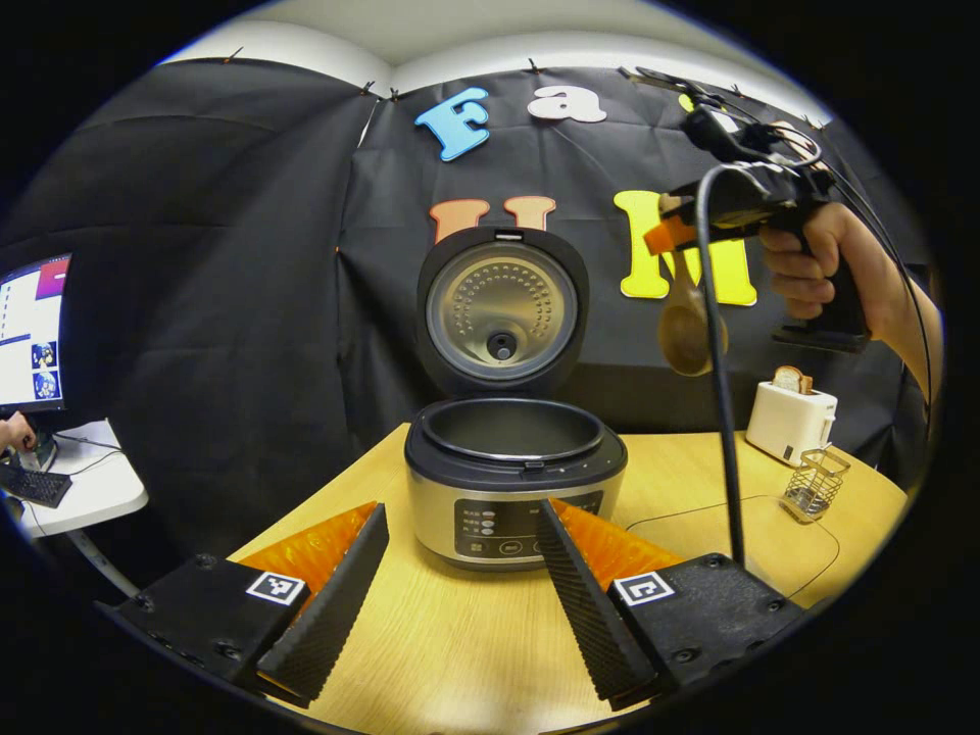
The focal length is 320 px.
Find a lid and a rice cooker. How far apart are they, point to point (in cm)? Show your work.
Lid: at (502, 274), depth ≈ 36.2 cm
Rice cooker: at (507, 447), depth ≈ 25.0 cm
Offset in the image plane ≈ 19.8 cm
Depth offset = 36.2 - 25.0 = 11.2 cm
Distance = √(offset in the image plane² + depth offset²) = √(19.8² + 11.2²) = 22.7 cm
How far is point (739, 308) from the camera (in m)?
0.505
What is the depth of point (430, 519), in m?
0.232
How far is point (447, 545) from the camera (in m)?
0.227
